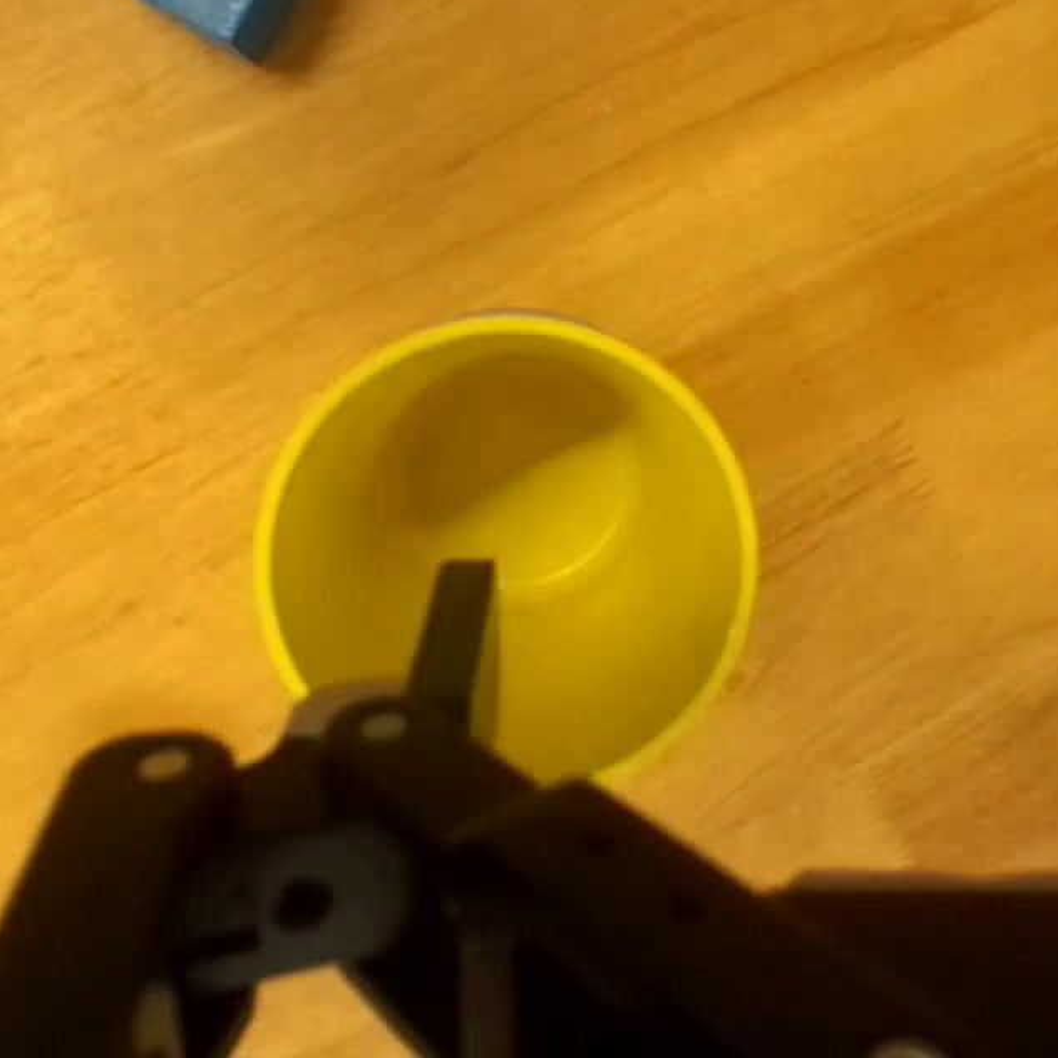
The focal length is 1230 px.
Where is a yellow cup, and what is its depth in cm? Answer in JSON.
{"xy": [509, 444], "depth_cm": 31.0}
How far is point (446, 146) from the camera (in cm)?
30.1
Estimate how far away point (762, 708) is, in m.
0.326
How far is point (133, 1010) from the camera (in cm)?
8.1
